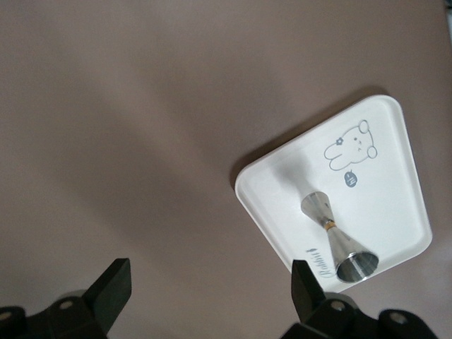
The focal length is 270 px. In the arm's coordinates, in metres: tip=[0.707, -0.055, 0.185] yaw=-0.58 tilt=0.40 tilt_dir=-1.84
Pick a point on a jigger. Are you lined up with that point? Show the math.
Jigger: pixel (355, 263)
Spot straight below the gripper: (199, 155)
Offset right in the image ≈ 0.153 m
Offset up in the image ≈ -0.085 m
Image right, in the arm's axes = (cos(yaw), sin(yaw)) = (cos(-0.58), sin(-0.58)) = (0.836, -0.548)
Image up, in the arm's axes = (-sin(yaw), cos(yaw)) = (0.548, 0.836)
Move = offset right × image right + offset up × image up = 0.153 × (0.836, -0.548) + (-0.085) × (0.548, 0.836) = (0.081, -0.155) m
Target = tip + move = (0.707, -0.055) + (0.081, -0.155) = (0.788, -0.210) m
Distance to move = √(0.081² + (-0.155)²) = 0.175 m
Lined up (within 0.02 m)? 0.175 ≥ 0.02, so no
